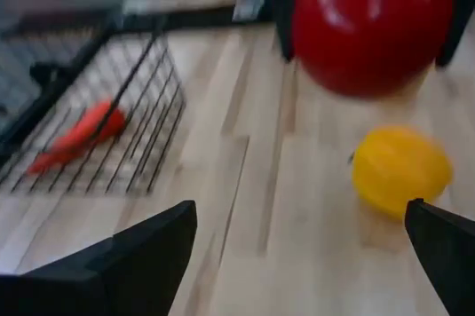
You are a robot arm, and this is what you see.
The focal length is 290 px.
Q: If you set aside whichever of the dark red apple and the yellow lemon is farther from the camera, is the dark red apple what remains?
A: Yes.
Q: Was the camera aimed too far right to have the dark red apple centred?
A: No.
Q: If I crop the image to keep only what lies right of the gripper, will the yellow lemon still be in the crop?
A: Yes.
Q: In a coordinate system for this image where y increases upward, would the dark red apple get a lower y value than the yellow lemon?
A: No.
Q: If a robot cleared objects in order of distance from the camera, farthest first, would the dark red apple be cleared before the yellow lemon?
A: No.
